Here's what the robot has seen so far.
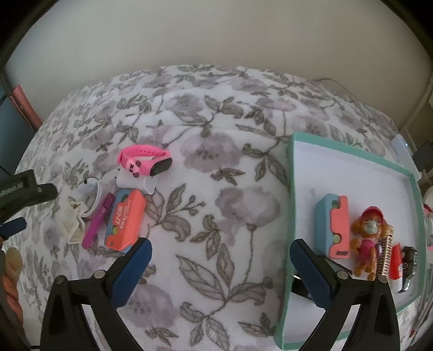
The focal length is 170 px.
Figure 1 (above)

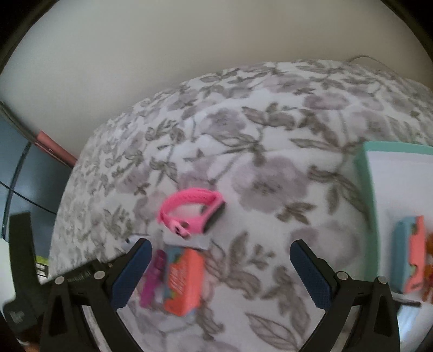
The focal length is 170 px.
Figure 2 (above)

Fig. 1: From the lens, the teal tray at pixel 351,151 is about 0.173m away.
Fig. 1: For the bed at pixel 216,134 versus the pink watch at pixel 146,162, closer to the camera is the pink watch.
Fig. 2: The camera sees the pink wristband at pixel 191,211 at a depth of 0.152m.
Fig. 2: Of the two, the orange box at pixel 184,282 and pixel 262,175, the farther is pixel 262,175.
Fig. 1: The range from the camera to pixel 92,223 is 0.151m.
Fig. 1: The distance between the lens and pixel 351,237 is 0.144m.
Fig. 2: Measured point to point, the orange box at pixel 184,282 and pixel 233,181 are 0.113m apart.
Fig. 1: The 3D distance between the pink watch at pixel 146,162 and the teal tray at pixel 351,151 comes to 0.257m.
